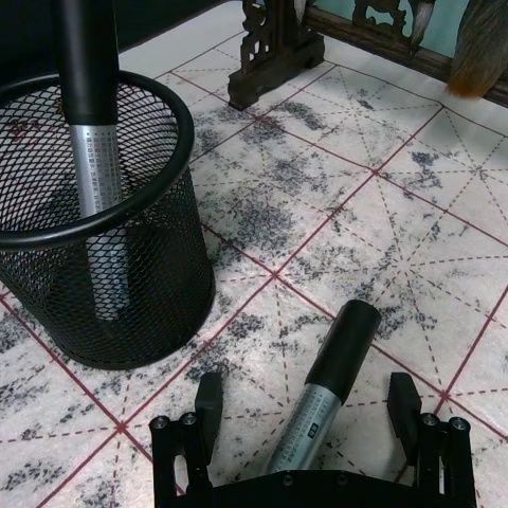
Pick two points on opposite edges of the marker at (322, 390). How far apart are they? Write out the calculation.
Actual span ≈ 1.8 cm
Opposite edges: (305, 382), (345, 401)
Span in the image = √((345 − 305)² + (401 − 382)²) = 44 px
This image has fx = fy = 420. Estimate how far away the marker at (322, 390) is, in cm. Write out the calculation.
Distance = focal length × actual span ÷ span in the image = 420 × 1.8 ÷ 44 = 17.2 cm
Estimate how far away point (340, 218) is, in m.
0.244
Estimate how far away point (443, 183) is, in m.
0.264
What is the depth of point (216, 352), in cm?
19.4
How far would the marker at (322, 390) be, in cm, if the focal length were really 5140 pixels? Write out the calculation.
Distance = focal length × actual span ÷ span in the image = 5140 × 1.8 ÷ 44 = 210.3 cm
